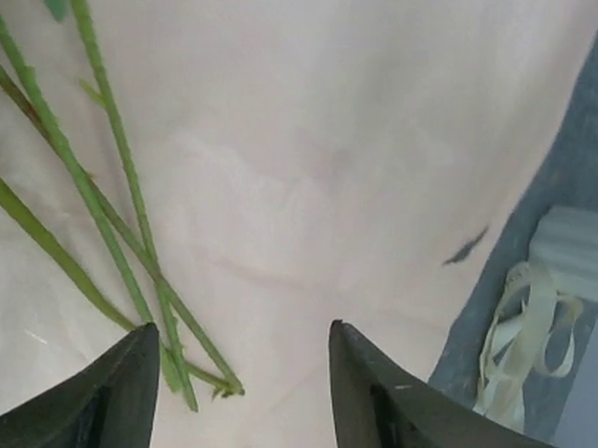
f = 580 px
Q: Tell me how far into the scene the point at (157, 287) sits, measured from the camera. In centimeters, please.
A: 28.3 cm.
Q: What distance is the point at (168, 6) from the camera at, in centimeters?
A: 25.6 cm.
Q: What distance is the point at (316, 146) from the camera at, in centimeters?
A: 34.2 cm.
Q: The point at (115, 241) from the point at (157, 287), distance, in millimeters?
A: 36 mm.
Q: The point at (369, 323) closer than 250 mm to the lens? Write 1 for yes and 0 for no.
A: 0
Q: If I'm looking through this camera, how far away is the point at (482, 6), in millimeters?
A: 327 mm.
